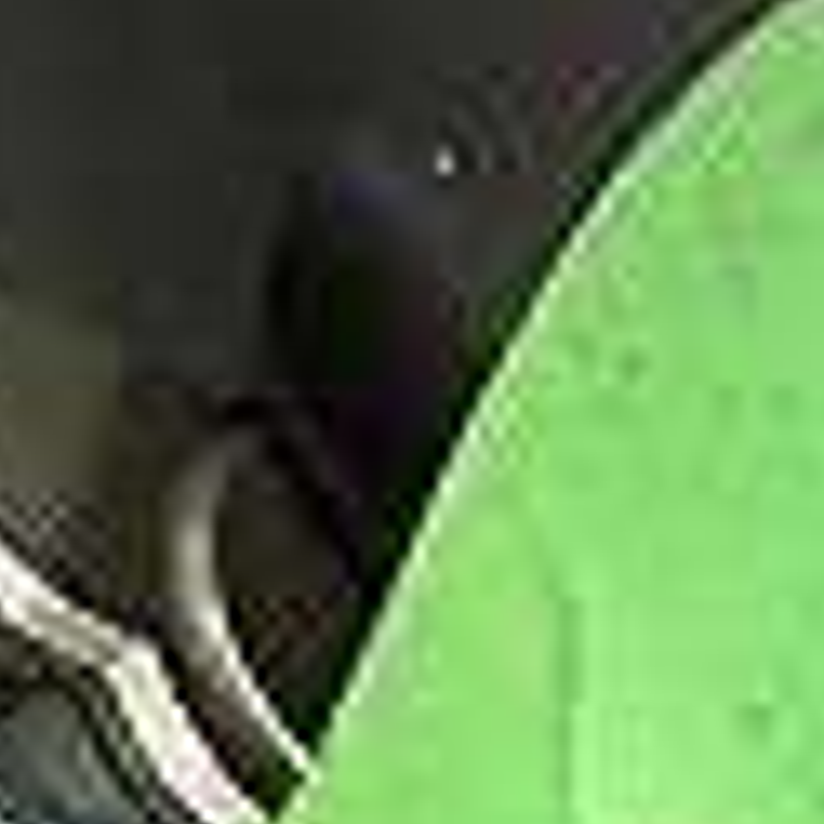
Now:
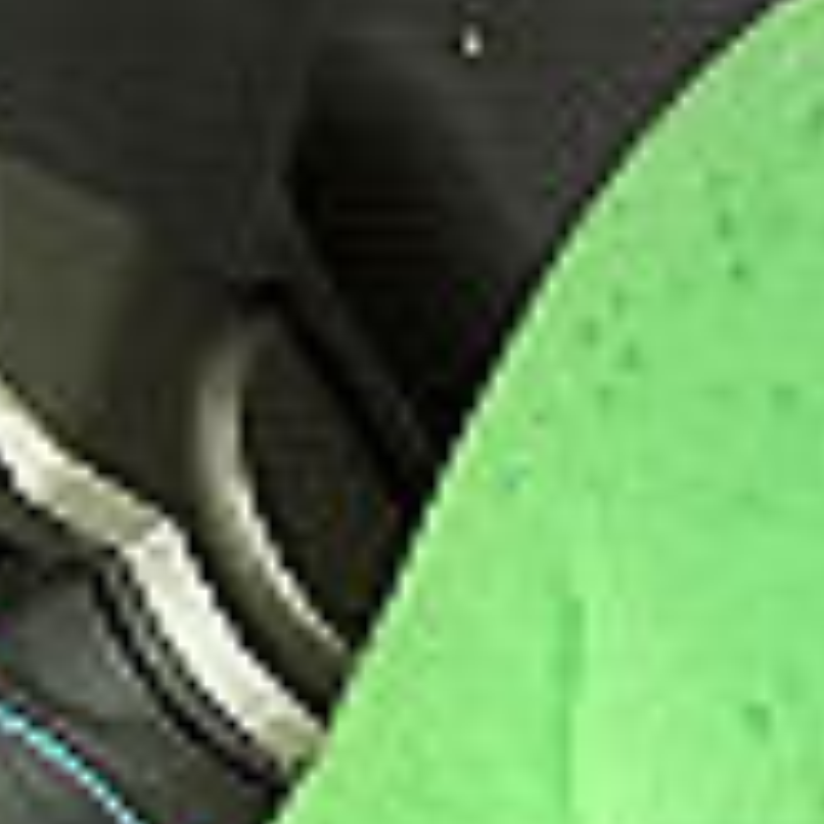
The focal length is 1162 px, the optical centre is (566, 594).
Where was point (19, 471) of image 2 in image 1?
[5, 604]
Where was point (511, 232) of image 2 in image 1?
[478, 346]
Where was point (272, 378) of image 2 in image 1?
[245, 498]
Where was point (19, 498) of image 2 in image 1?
[8, 630]
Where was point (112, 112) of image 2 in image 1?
[102, 211]
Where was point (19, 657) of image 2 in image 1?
[7, 763]
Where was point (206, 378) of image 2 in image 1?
[180, 499]
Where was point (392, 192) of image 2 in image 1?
[363, 309]
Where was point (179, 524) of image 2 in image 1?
[153, 645]
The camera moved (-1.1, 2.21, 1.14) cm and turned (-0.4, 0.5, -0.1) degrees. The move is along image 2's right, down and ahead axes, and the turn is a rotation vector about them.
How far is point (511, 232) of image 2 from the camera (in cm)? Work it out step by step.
Match in image 1: (478, 346)
Lens distortion: small
Corrected for the turn = (478, 346) rotated by (0.4, -0.5, 0.1) degrees = (468, 337)
Shift in y = 337 − 232 = 105 px
Pixels from centre = 337 − 594 = -257 px
Depth = (focal length × move down − pixels from centre × move ahead) ÷ shift = (1162 × 2.21 − (-257) × 1.14) ÷ 105 = (2568.02 − (-292.98)) ÷ 105 = 2861 ÷ 105 = 27.2 cm
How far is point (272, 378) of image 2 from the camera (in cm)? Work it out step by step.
Match in image 1: (245, 498)
Lens distortion: small
Corrected for the turn = (245, 498) rotated by (0.4, -0.5, 0.1) degrees = (234, 489)
Shift in y = 489 − 378 = 111 px
Pixels from centre = 489 − 594 = -105 px
Depth = (focal length × move down − pixels from centre × move ahead) ÷ shift = (1162 × 2.21 − (-105) × 1.14) ÷ 111 = (2568.02 − (-119.7)) ÷ 111 = 2687.72 ÷ 111 = 24.2 cm
